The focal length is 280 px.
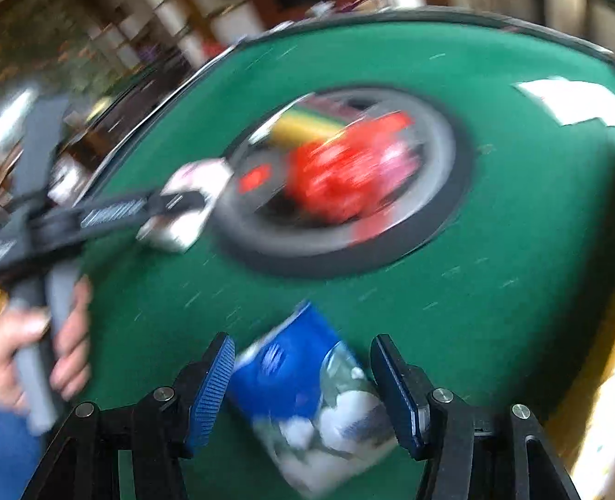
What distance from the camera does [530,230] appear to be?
120 millimetres

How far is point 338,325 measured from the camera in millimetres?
132

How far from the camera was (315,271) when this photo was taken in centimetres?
15.2

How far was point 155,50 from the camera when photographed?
7.763 feet

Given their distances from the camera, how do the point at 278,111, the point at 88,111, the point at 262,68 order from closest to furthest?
the point at 278,111 → the point at 262,68 → the point at 88,111

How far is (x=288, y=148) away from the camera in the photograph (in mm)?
219

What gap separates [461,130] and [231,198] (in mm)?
181

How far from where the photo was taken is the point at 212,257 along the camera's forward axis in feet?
0.618

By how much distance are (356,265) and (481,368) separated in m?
0.080

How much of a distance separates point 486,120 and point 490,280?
0.455ft

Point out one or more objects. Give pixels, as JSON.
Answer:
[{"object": "packet", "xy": [312, 399]}]

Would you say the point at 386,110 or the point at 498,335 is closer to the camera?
the point at 498,335

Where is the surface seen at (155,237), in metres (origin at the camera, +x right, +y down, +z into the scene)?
(-0.116, -0.011, 0.198)

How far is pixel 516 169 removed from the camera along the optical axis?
0.143 meters

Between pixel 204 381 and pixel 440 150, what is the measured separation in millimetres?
187

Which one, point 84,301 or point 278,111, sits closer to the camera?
point 84,301

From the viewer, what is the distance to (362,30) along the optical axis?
37.4cm

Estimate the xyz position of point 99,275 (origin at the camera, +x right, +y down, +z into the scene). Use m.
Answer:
(-0.216, 0.022, 0.240)
